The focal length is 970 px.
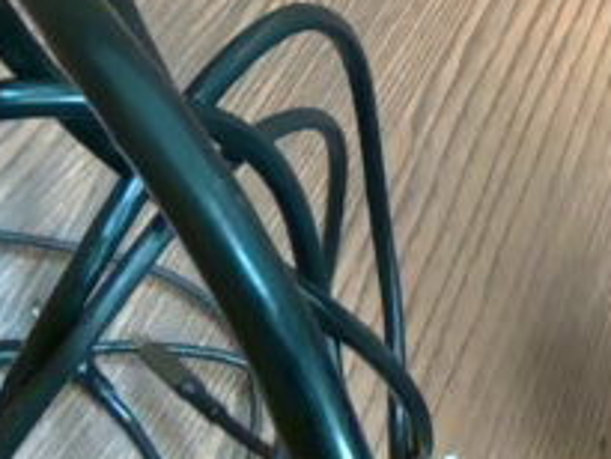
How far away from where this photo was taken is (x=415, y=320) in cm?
41.0

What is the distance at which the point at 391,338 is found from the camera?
400 mm

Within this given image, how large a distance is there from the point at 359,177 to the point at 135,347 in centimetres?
12.0

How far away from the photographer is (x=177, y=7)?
0.417m

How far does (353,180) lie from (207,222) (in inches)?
13.89

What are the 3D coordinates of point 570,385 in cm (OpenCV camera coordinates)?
(11.9, 7.0, 42.6)

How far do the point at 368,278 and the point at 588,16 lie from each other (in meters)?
0.202

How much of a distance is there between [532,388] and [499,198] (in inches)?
3.47

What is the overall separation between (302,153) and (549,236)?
12.5 cm

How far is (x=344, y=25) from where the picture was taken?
43.0cm

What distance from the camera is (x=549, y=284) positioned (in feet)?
1.437

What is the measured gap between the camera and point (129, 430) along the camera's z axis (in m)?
0.358

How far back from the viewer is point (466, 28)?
1.531 feet

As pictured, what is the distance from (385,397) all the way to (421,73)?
0.154 meters

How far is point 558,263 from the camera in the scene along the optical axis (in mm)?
443

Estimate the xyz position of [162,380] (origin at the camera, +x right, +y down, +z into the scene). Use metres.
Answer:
(-0.051, 0.055, 0.368)

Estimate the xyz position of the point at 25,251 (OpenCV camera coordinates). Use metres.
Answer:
(-0.100, 0.008, 0.366)

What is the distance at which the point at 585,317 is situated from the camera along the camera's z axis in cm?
43.9
